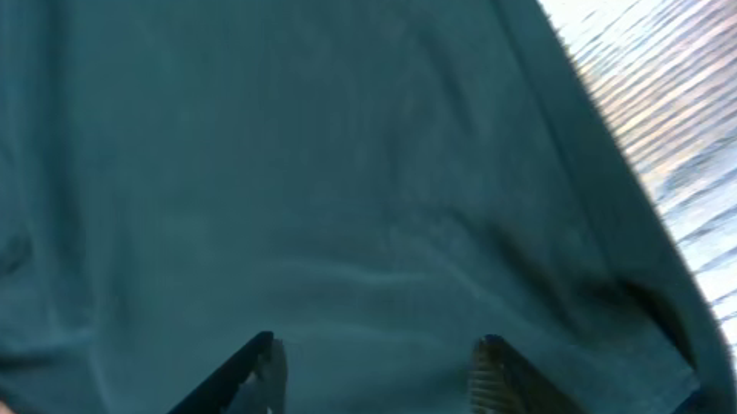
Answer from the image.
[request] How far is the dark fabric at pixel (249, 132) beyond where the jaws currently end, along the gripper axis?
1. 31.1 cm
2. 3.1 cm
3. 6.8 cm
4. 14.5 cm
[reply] 4
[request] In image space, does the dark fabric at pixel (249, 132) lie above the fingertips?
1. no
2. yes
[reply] 2
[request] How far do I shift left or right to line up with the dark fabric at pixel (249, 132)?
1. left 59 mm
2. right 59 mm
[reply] 1
